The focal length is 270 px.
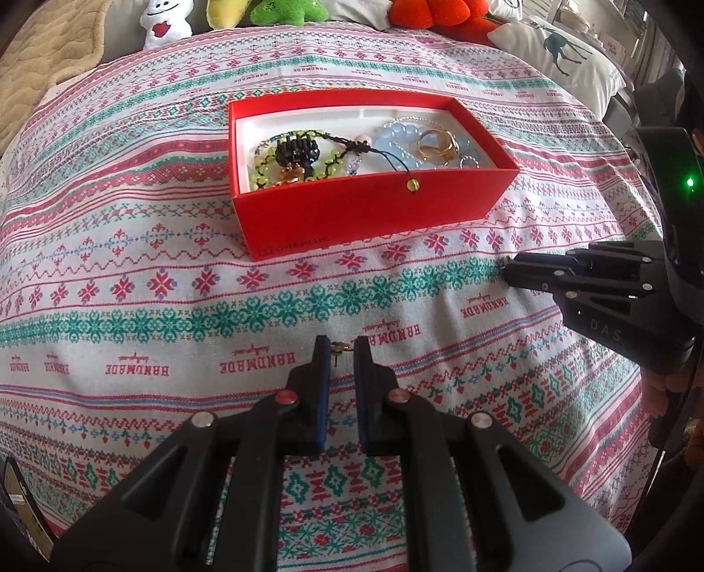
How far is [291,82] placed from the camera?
9.04 inches

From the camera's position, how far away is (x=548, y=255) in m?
0.148

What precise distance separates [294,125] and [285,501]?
214mm

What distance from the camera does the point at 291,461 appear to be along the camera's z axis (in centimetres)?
10.3

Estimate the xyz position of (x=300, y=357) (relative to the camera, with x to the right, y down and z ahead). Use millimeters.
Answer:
(-20, 40, 132)

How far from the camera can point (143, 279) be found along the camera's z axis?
0.128 m

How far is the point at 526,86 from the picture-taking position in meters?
0.293

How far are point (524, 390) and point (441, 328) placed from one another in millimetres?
68

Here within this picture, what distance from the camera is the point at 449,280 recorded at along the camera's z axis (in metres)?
0.158

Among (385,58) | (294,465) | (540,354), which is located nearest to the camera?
(294,465)

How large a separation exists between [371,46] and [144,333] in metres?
0.435

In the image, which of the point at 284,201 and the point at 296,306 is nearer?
the point at 284,201

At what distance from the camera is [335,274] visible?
0.500ft

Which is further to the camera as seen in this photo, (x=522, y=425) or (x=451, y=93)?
(x=451, y=93)

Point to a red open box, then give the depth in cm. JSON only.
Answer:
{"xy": [365, 210], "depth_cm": 14.2}

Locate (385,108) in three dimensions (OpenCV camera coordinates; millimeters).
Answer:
(34, -127, 174)

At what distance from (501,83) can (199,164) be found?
1.528 ft

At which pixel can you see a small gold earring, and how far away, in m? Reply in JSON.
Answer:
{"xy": [341, 349], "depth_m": 0.132}

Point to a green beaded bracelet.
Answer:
[263,171]

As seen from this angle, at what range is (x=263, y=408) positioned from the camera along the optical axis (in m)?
0.071
